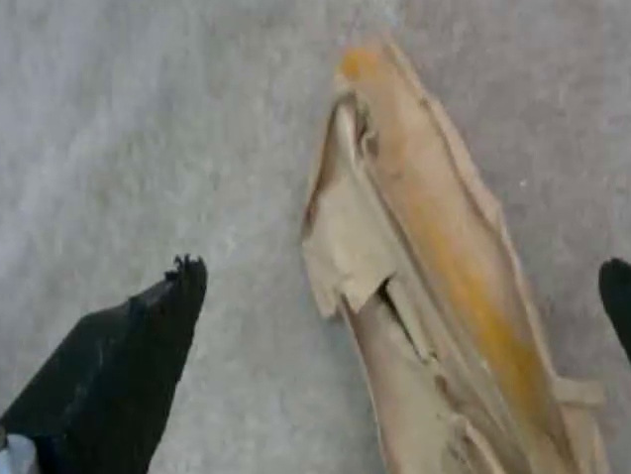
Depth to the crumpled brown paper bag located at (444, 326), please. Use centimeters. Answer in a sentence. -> The estimated depth of the crumpled brown paper bag located at (444, 326) from the camera is 17.2 cm.
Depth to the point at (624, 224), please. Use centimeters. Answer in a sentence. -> The estimated depth of the point at (624, 224) from the camera is 20.1 cm.
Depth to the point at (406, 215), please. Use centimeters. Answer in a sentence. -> The estimated depth of the point at (406, 215) from the camera is 18.7 cm.
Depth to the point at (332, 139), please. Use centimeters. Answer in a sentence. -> The estimated depth of the point at (332, 139) from the camera is 21.2 cm.
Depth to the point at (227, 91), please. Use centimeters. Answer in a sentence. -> The estimated depth of the point at (227, 91) from the camera is 28.9 cm.
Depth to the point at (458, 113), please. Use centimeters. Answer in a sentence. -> The estimated depth of the point at (458, 113) from the camera is 23.8 cm.
